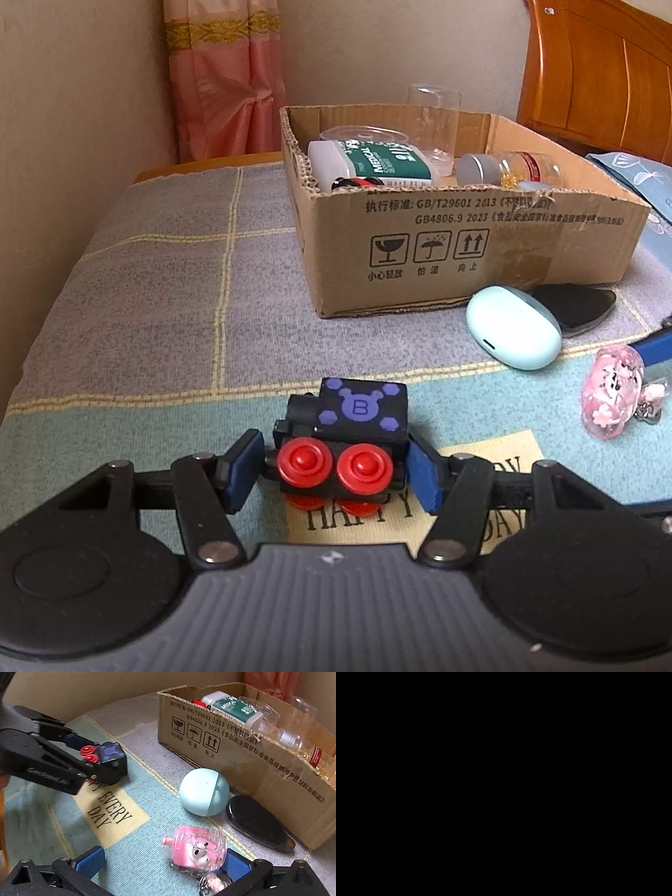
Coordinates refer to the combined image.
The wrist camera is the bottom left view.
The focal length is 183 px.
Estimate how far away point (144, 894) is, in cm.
13.3
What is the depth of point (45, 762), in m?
0.111
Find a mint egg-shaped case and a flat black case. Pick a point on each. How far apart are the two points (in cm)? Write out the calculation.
Mint egg-shaped case: at (204, 791), depth ≈ 17.2 cm
Flat black case: at (258, 822), depth ≈ 16.4 cm
Offset in the image plane ≈ 6.3 cm
Depth offset = 17.2 - 16.4 = 0.8 cm
Distance = sqrt(offset in the image plane^2 + depth offset^2) = sqrt(6.3^2 + 0.8^2) = 6.4 cm
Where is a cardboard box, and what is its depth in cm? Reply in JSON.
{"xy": [255, 756], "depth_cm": 15.1}
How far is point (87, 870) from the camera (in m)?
0.099
